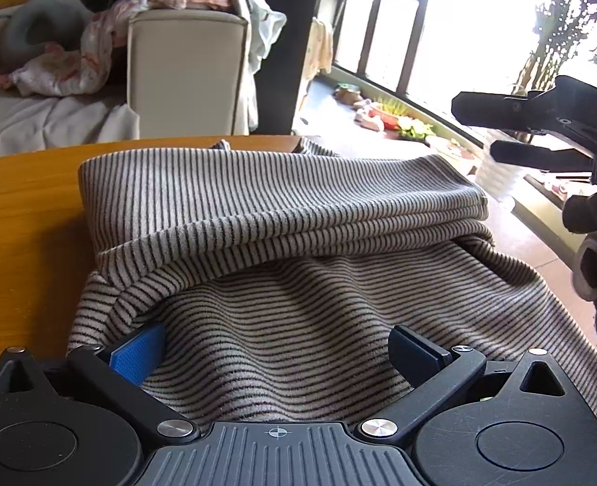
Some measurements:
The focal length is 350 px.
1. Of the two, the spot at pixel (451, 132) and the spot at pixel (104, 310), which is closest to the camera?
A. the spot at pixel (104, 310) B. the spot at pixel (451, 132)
A
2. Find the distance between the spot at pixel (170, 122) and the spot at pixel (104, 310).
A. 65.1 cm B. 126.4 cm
A
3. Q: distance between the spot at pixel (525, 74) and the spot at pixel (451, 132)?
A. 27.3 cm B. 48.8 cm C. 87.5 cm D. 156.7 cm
C
